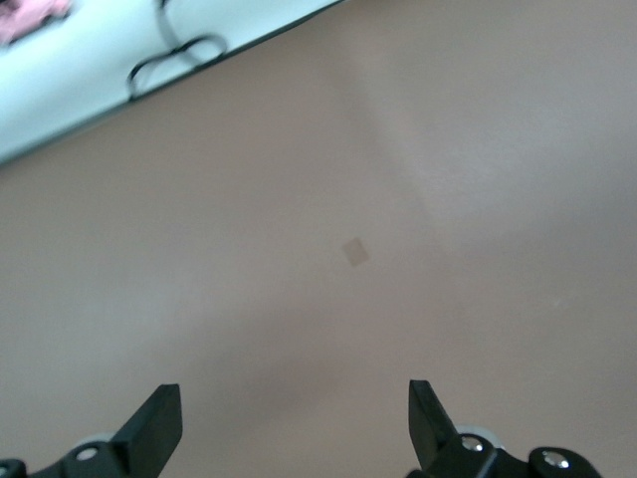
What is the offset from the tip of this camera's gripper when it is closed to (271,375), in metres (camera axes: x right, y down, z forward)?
(-0.052, 0.102, 0.313)

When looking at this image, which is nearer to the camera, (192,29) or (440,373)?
(192,29)

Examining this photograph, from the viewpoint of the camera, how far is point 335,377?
1.548 ft

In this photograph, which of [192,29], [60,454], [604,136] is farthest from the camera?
[60,454]

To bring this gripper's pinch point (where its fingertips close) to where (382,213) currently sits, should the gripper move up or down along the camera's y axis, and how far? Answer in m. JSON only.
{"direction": "up", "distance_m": 0.098}

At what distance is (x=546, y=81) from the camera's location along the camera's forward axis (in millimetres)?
456

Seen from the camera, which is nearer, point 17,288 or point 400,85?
point 400,85

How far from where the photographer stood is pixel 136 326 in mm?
488

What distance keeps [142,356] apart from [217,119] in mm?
315

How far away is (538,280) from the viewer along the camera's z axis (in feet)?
1.497

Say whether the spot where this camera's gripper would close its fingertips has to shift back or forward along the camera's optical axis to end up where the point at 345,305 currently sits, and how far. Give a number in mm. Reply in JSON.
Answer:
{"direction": "forward", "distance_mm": 307}

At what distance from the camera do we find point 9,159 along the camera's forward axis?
1.630 feet

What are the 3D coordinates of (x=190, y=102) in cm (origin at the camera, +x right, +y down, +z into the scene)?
(-16.5, -17.8, 48.4)

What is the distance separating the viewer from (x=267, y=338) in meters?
0.478

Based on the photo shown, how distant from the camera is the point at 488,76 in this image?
46.0 centimetres

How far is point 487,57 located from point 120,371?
0.600 m

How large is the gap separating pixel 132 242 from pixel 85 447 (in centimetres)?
42.6

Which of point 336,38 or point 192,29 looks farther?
point 336,38

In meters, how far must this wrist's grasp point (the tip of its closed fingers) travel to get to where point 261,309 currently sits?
0.321

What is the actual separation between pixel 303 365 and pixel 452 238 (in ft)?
0.784

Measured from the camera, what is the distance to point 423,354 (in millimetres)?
465

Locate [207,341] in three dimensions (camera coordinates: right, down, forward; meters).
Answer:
(-0.143, 0.122, 0.482)

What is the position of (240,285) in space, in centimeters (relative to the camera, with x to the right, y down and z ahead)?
(-10.1, 5.2, 48.0)

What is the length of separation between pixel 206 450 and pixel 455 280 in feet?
1.231

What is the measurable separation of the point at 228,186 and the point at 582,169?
427mm

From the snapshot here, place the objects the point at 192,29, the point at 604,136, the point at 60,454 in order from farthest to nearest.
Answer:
the point at 60,454, the point at 604,136, the point at 192,29

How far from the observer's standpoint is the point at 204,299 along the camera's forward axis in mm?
483
